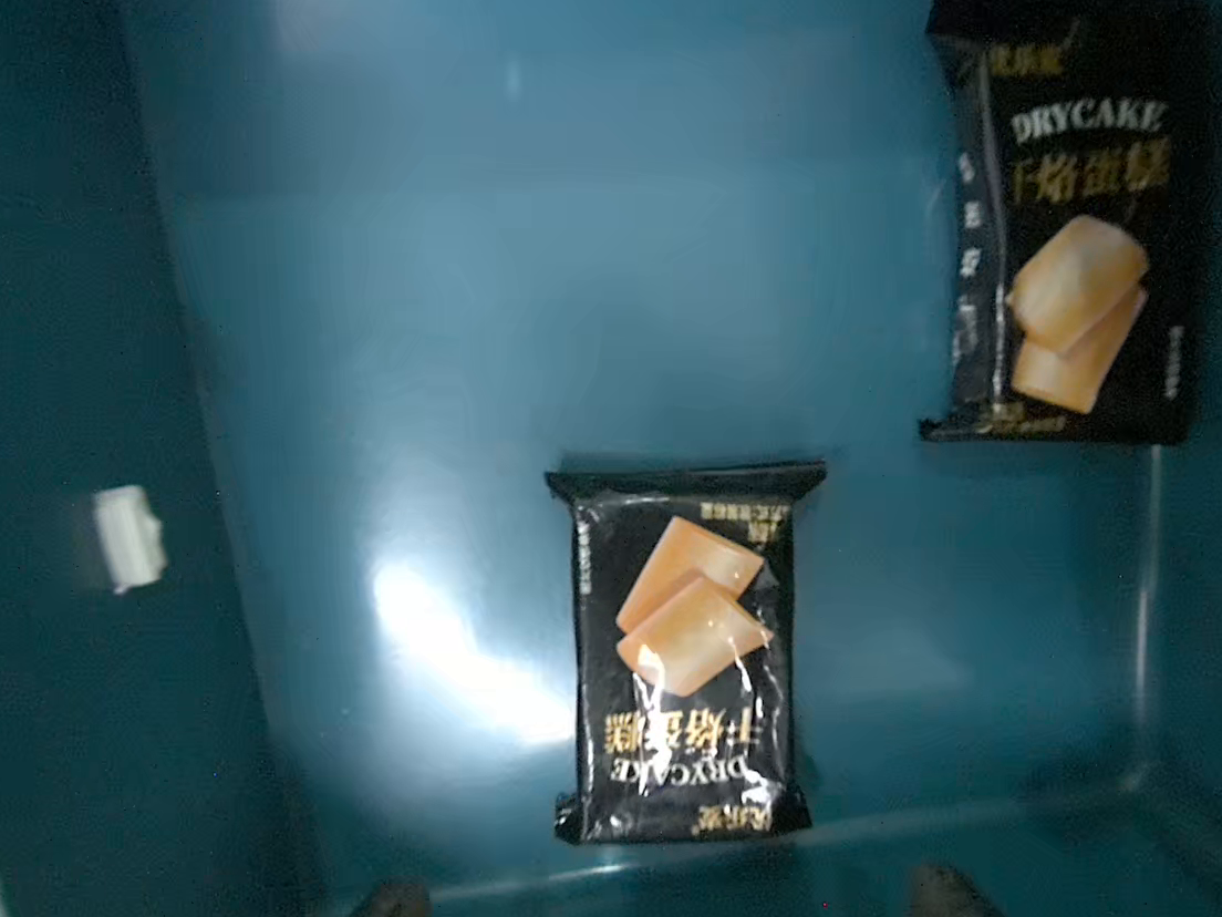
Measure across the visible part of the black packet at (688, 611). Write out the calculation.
True size ≈ 6.9 cm
Edge pixels: (685, 471), (693, 840)
Apparent size = √((693 − 685)² + (840 − 471)²) = 369 px
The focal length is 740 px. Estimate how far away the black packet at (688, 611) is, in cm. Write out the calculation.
Depth = focal length × true size ÷ apparent size = 740 × 6.9 ÷ 369 = 13.8 cm
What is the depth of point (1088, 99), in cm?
13.0
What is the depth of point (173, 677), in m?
0.124
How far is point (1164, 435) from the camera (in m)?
0.146
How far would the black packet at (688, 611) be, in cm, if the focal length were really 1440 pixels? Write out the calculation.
Depth = focal length × true size ÷ apparent size = 1440 × 6.9 ÷ 369 = 26.9 cm
